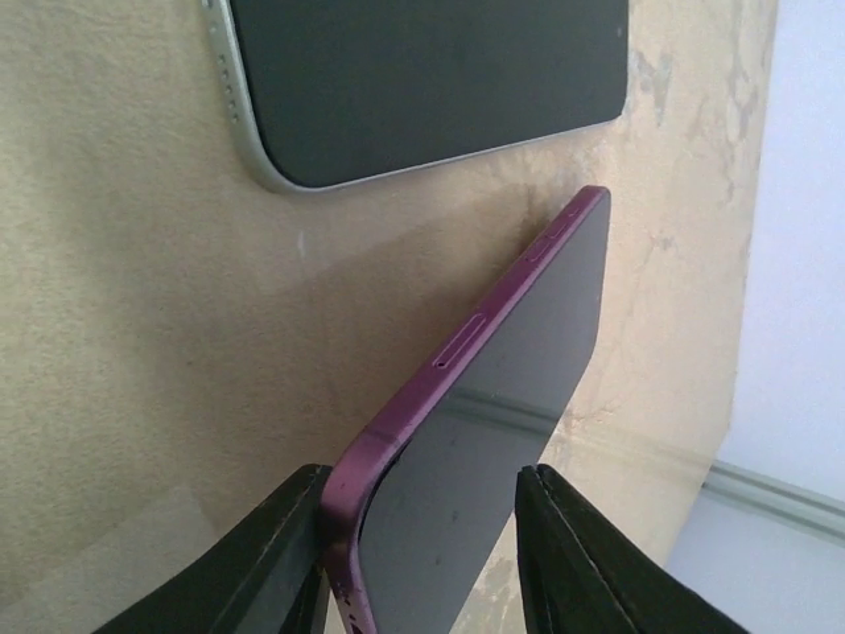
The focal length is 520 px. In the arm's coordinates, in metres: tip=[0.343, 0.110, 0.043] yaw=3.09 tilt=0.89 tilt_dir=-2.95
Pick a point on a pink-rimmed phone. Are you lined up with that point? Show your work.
Pink-rimmed phone: at (417, 495)
Spot straight below the gripper: (422, 492)
Error right in the image ≈ -0.001 m
Error up in the image ≈ 0.000 m
Image right, in the arm's axes = (cos(yaw), sin(yaw)) = (cos(3.09), sin(3.09)) = (-0.999, 0.052)
Image up, in the arm's axes = (-sin(yaw), cos(yaw)) = (-0.052, -0.999)
Move = error right · image right + error up · image up = -0.001 · (-0.999, 0.052) + 0.000 · (-0.052, -0.999) = (0.001, 0.000) m
Target = tip + move = (0.343, 0.110) + (0.001, 0.000) = (0.344, 0.110) m
Distance to move = √(0.001² + 0.000²) = 0.001 m
Lined up (within 0.02 m)? 0.001 < 0.02, so yes
